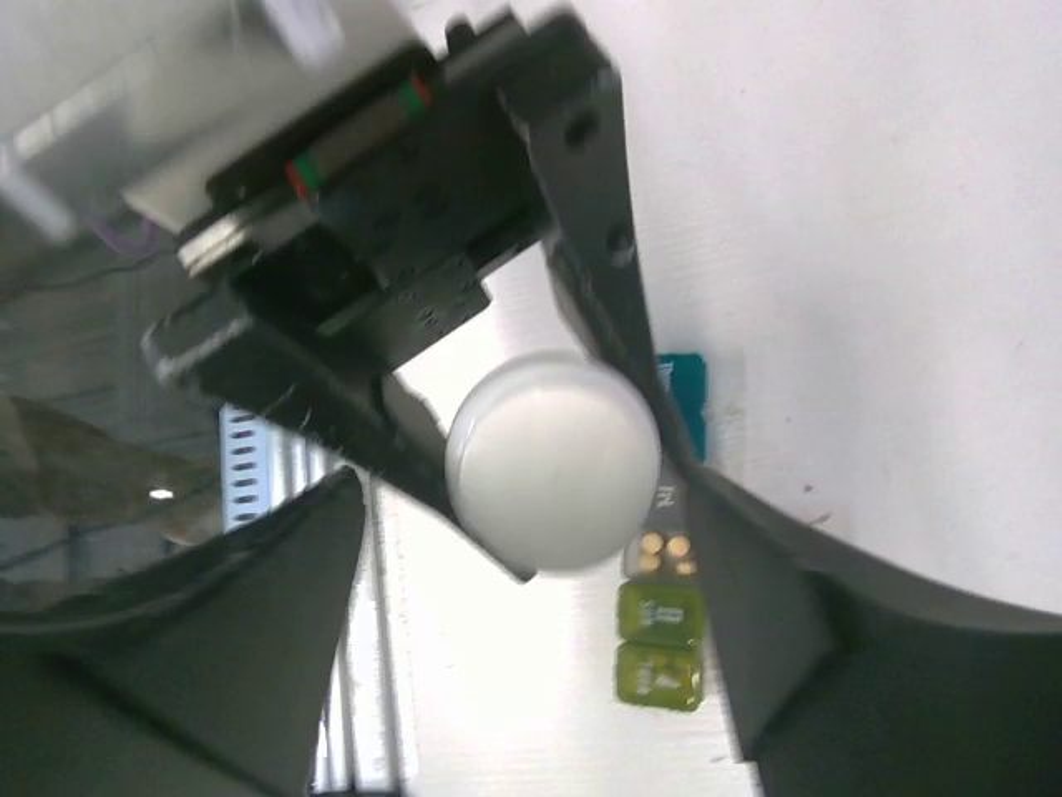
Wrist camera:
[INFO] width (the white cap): 42 mm
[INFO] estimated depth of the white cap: 127 mm
